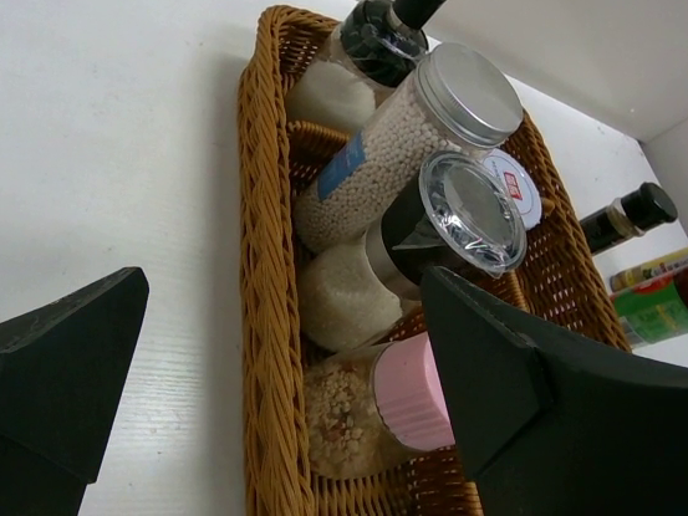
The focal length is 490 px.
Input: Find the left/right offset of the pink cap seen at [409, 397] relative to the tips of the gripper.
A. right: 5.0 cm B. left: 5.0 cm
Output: A
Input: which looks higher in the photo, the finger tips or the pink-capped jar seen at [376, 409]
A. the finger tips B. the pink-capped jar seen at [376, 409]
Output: A
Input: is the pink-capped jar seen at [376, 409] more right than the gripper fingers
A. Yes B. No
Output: A
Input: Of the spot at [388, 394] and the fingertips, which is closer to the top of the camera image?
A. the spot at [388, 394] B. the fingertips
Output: B
